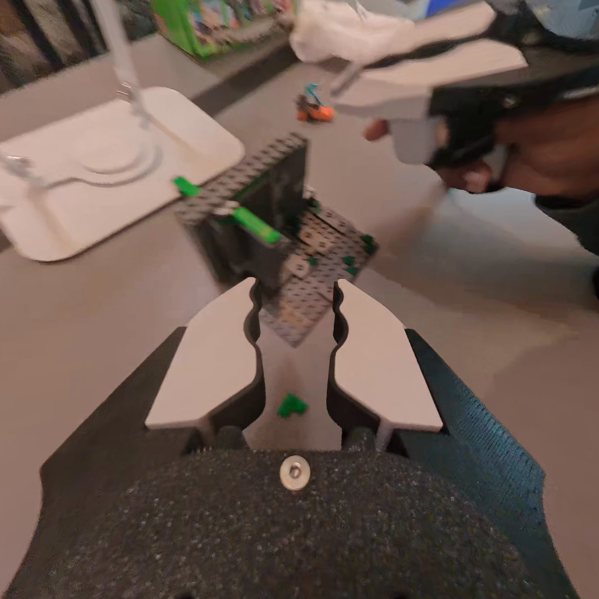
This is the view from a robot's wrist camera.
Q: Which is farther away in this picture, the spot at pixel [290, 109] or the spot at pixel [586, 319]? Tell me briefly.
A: the spot at pixel [290, 109]
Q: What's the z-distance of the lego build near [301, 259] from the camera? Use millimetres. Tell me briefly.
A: 228 mm, roughly.
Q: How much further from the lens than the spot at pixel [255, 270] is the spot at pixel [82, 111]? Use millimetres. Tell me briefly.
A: 85 mm farther.
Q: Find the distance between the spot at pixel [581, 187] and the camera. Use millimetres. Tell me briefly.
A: The depth is 170 mm.
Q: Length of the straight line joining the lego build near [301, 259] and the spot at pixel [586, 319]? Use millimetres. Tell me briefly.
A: About 262 mm apart.
